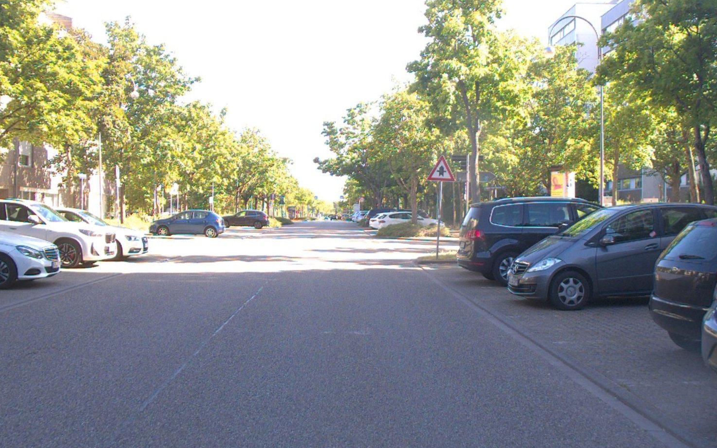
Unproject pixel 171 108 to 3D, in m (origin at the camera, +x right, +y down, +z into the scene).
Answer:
(-11.22, -6.59, 46.91)

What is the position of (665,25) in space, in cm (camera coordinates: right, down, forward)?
(738, -456, 1887)

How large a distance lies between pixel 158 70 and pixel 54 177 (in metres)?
7.96

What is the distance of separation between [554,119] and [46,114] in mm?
32050

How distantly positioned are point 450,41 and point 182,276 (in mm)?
11693

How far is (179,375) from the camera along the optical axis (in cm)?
728

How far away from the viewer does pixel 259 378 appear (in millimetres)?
7301

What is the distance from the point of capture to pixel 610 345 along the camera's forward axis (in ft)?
30.1

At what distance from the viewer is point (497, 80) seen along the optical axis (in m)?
24.9

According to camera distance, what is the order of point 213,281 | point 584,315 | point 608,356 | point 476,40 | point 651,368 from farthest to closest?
point 476,40
point 213,281
point 584,315
point 608,356
point 651,368

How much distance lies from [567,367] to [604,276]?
4772 millimetres

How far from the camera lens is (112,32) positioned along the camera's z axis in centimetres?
4375

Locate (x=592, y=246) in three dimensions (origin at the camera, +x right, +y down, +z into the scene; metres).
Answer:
(3.66, 0.33, 12.37)

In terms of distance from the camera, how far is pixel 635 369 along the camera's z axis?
7784 millimetres

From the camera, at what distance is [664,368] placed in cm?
786

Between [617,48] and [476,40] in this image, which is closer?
[617,48]

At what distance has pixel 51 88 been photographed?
2829 cm

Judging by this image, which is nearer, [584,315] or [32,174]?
[584,315]

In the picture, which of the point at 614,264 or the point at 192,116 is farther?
the point at 192,116

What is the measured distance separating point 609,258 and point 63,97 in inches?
794

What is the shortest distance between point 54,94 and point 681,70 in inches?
857

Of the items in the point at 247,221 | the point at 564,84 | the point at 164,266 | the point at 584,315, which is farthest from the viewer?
the point at 247,221

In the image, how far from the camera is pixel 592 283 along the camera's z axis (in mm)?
12398
